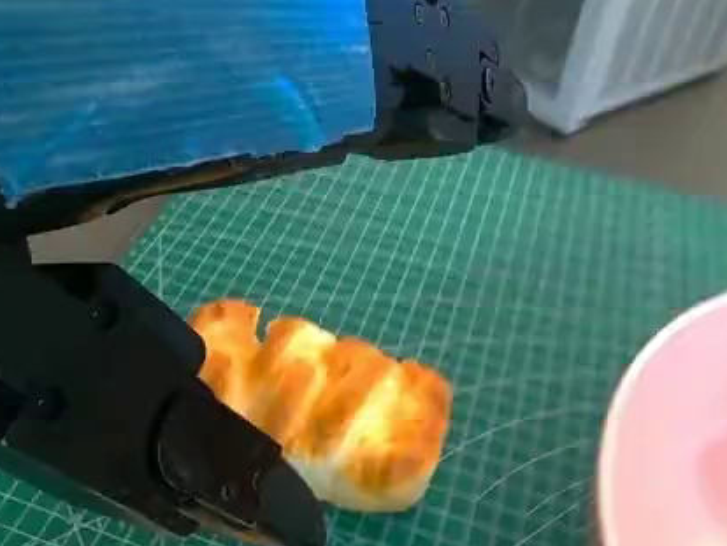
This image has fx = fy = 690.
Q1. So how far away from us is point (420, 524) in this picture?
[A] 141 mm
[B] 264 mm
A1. B

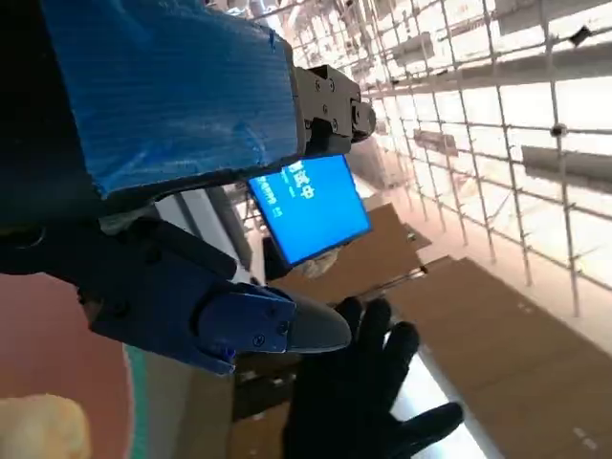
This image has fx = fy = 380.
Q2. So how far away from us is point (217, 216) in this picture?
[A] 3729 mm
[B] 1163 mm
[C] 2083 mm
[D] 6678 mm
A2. B

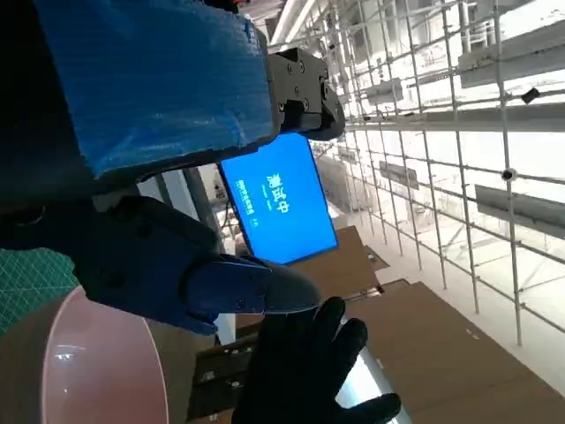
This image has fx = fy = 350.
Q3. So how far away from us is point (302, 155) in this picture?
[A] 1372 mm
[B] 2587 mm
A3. A

